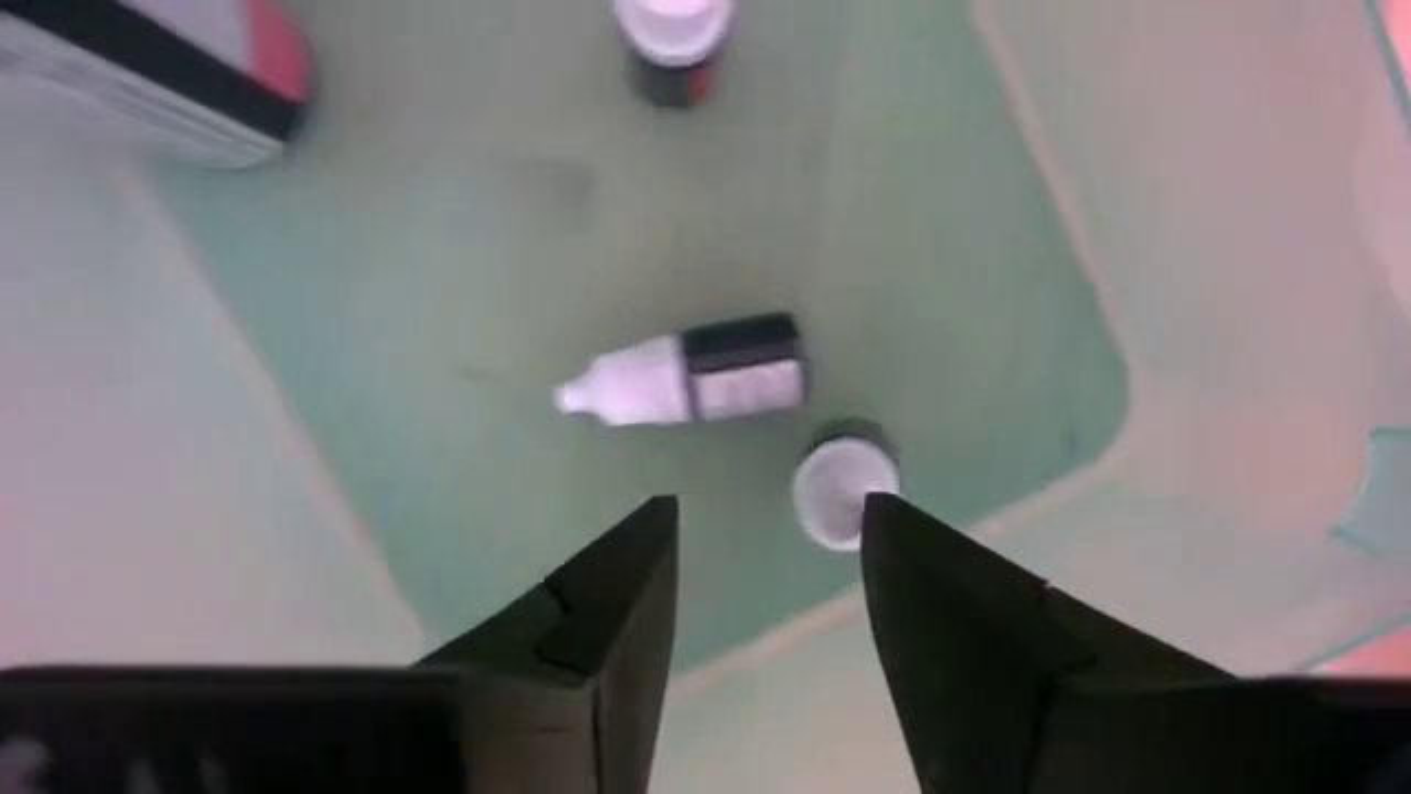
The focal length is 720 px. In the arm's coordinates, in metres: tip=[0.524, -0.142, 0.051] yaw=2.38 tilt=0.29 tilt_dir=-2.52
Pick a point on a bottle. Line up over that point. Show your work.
Bottle: pixel (722, 371)
Where the gripper would land: (747, 479)
Gap right in the picture ≈ -0.006 m
Gap up in the picture ≈ 0.024 m
Picture right, in the arm's axes = (cos(yaw), sin(yaw)) = (cos(2.38), sin(2.38)) = (-0.724, 0.690)
Picture up, in the arm's axes = (-sin(yaw), cos(yaw)) = (-0.690, -0.724)
Move = gap right × picture right + gap up × picture up = -0.006 × (-0.724, 0.690) + 0.024 × (-0.690, -0.724) = (-0.012, -0.022) m
New position = tip + move = (0.524, -0.142) + (-0.012, -0.022) = (0.512, -0.164) m
Length of the move = √((-0.012)² + (-0.022)²) = 0.025 m
Lined up already (within 0.02 m)? 0.025 ≥ 0.02, so no
